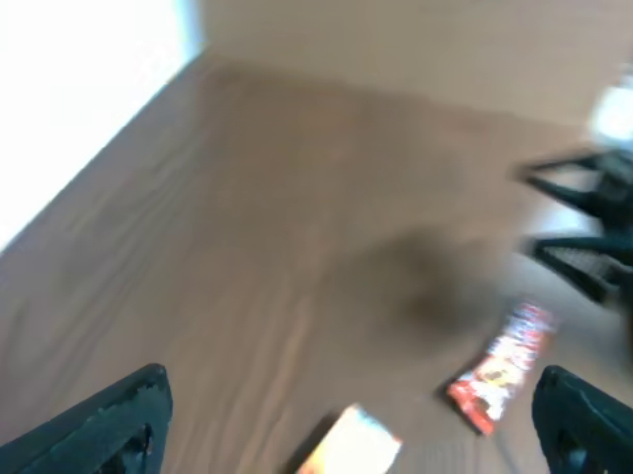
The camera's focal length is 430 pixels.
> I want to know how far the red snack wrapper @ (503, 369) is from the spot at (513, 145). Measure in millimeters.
467 millimeters
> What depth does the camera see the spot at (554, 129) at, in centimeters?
80.1 centimeters
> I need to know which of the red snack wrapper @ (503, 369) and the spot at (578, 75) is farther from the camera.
The spot at (578, 75)
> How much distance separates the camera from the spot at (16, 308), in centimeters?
44.1 centimeters
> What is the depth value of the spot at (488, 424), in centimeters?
39.0 centimeters
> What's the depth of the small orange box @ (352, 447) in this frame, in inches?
13.6 inches
